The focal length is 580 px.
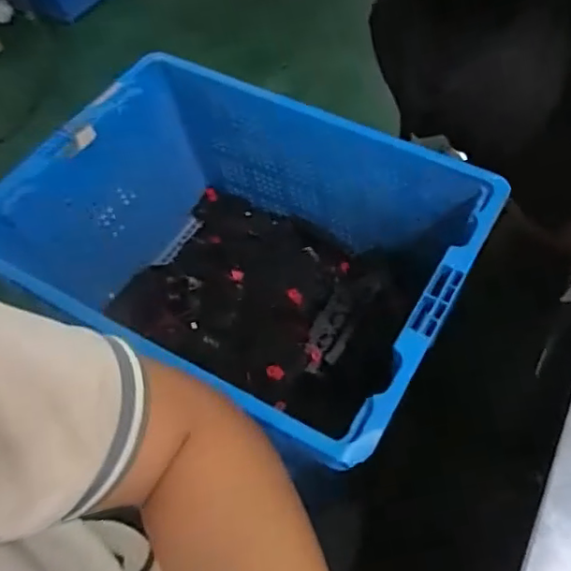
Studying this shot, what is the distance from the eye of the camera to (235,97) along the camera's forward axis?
859mm

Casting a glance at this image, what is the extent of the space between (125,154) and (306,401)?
445 millimetres

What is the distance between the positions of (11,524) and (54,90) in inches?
80.14

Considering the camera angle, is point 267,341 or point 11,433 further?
point 267,341

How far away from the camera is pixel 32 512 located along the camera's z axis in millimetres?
281

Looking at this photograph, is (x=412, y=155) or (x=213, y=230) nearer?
(x=412, y=155)

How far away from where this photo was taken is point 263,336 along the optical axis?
84.1 centimetres

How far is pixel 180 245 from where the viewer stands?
110.2 cm

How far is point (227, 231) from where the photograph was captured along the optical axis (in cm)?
103.9

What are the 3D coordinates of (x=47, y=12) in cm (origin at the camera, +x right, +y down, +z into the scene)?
(-79.3, -94.3, 211.0)

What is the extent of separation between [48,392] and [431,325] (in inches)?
16.58

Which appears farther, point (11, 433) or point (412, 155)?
point (412, 155)

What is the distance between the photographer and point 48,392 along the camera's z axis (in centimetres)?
27.8

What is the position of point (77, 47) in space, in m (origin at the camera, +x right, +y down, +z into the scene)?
(-0.704, -0.839, 2.137)

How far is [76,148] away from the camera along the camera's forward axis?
2.777 ft

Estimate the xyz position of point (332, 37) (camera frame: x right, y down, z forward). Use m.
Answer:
(0.130, -0.646, 1.474)

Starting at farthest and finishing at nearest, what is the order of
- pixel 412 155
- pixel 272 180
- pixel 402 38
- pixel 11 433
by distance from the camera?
pixel 272 180, pixel 402 38, pixel 412 155, pixel 11 433

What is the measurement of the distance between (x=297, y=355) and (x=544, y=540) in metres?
0.519

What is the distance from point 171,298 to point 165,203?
16.5 centimetres

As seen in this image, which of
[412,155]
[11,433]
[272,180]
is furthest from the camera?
[272,180]

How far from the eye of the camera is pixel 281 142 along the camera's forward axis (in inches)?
34.83

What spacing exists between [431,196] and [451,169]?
0.193 feet

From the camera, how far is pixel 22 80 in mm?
2043
